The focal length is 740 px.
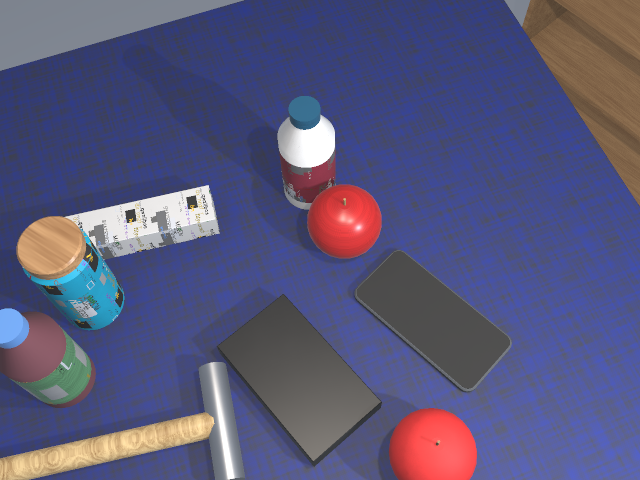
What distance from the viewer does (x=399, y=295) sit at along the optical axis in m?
0.752

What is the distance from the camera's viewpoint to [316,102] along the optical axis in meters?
0.697

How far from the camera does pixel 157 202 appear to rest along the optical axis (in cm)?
77.9

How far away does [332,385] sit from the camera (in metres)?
0.696

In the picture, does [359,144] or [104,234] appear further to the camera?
[359,144]

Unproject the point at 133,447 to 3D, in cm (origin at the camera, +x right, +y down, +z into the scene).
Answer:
(-17.0, 19.0, 67.5)

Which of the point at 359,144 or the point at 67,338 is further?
the point at 359,144

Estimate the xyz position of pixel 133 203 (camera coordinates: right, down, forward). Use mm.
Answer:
(-197, -38, 779)

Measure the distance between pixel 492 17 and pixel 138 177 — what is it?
1.575 ft

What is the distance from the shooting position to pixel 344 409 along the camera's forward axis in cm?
68.5

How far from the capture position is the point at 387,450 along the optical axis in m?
0.691

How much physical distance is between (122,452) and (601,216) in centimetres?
54.6

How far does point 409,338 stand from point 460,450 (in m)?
0.137

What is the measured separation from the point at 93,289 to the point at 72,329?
9.4 cm

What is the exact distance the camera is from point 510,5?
205.0 cm

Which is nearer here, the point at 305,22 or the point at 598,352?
the point at 598,352

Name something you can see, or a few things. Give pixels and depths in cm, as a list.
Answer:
- jar (70, 272): 64.1 cm
- box (299, 379): 69.9 cm

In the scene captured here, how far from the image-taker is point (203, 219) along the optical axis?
2.521 ft
